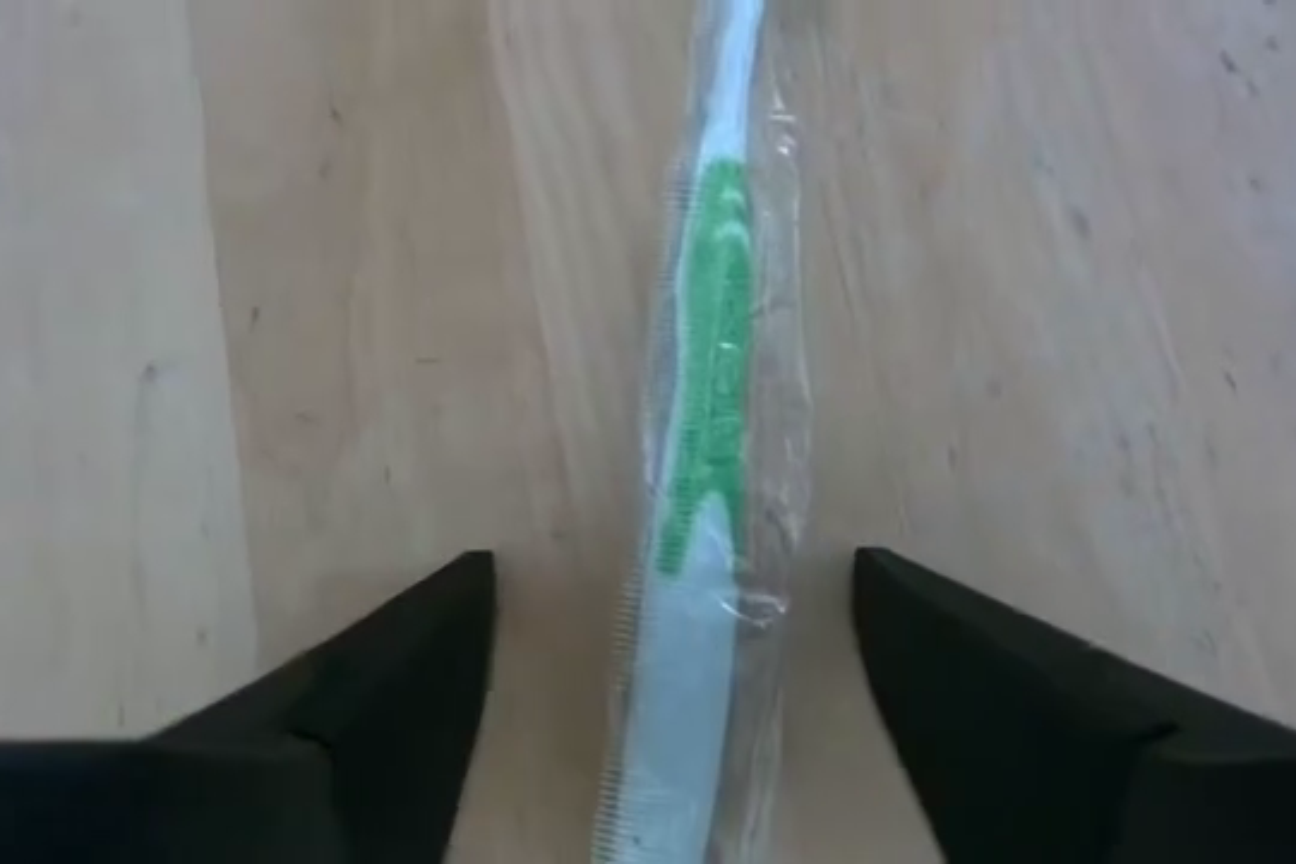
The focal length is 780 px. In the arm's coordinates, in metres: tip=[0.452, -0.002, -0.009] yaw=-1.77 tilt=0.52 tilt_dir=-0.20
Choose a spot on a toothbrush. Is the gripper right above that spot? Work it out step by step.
Toothbrush: at (663, 802)
Going straight down, the gripper lands at: (668, 575)
Error right in the image: about -0.002 m
Error up in the image: about -0.028 m
Image right, in the arm's axes = (cos(yaw), sin(yaw)) = (cos(-1.77), sin(-1.77)) = (-0.198, -0.980)
Image up, in the arm's axes = (-sin(yaw), cos(yaw)) = (0.980, -0.198)
Move = error right * image right + error up * image up = -0.002 * (-0.198, -0.980) + (-0.028) * (0.980, -0.198) = (-0.027, 0.008) m
Target = tip + move = (0.452, -0.002) + (-0.027, 0.008) = (0.425, 0.006) m
Length of the move = sqrt((-0.027)^2 + 0.008^2) = 0.028 m
Lined up (within 0.02 m)? 0.028 >= 0.02, so no
